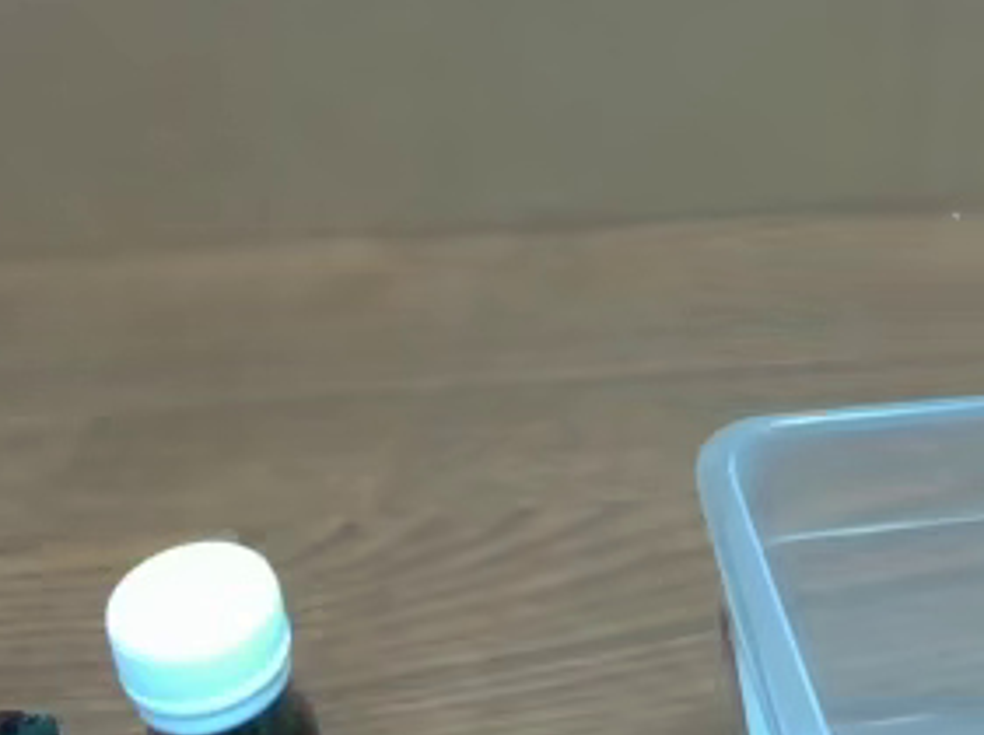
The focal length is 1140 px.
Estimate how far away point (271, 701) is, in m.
0.203
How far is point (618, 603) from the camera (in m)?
0.360
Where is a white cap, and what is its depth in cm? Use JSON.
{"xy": [194, 614], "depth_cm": 20.0}
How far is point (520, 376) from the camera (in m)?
0.484
